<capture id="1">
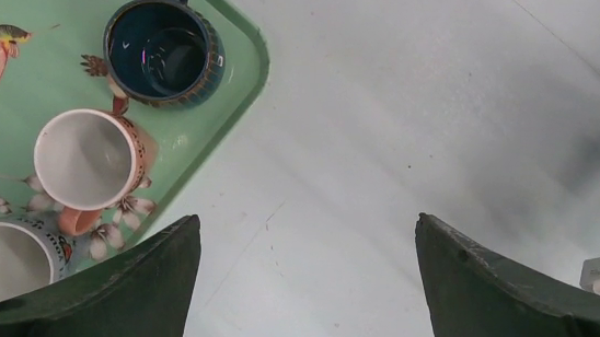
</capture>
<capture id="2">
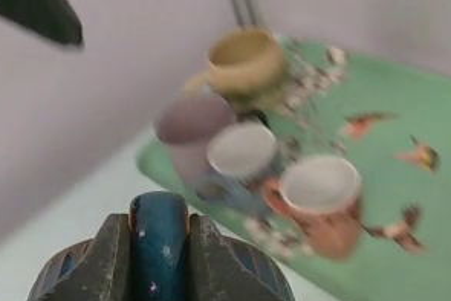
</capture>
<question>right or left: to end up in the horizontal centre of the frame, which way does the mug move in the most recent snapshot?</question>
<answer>left</answer>
